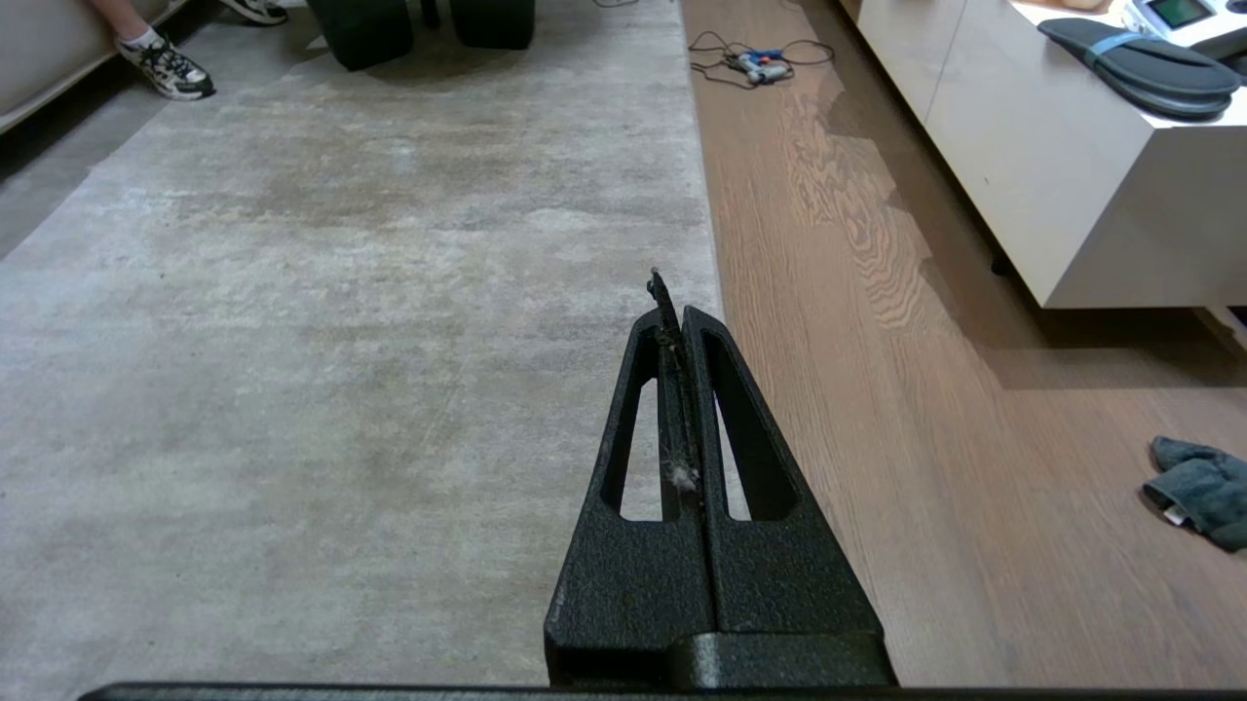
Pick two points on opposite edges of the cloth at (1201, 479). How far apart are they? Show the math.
Real size ~ 11.7 cm
Endpoints: (1190, 530), (1209, 446)
Size in the image = sqrt((1209 - 1190)**2 + (530 - 446)**2) = 86 px
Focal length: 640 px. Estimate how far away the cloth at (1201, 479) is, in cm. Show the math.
Depth = focal length * real size / size in the image = 640 * 11.7 / 86 = 87.1 cm
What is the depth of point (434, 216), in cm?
133.7
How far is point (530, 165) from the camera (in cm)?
147.1
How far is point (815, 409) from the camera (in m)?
0.98
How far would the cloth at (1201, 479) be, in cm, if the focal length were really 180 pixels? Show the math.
Depth = focal length * real size / size in the image = 180 * 11.7 / 86 = 24.5 cm
